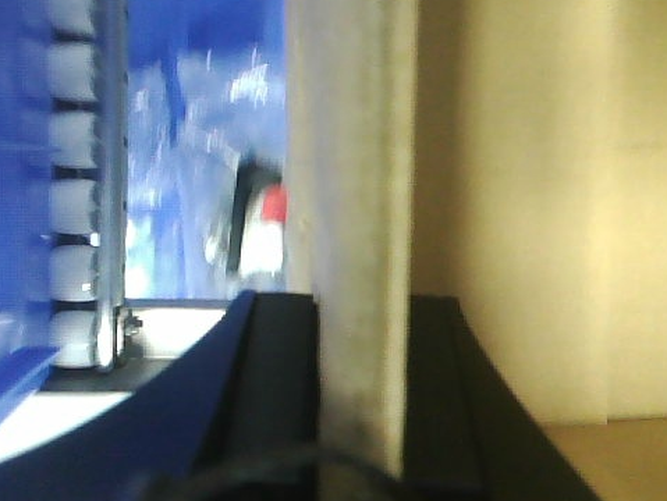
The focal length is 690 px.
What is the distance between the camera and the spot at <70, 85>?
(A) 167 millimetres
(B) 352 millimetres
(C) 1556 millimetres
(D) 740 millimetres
(B) 352 millimetres
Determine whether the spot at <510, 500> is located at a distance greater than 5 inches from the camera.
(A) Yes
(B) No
(B) No
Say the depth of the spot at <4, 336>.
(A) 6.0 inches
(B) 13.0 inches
(B) 13.0 inches
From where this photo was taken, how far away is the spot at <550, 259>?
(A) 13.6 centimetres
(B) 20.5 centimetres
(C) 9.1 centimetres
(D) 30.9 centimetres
(D) 30.9 centimetres
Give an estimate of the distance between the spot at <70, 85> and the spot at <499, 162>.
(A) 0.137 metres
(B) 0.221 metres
(B) 0.221 metres
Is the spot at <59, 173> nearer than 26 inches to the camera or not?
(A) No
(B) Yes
(B) Yes
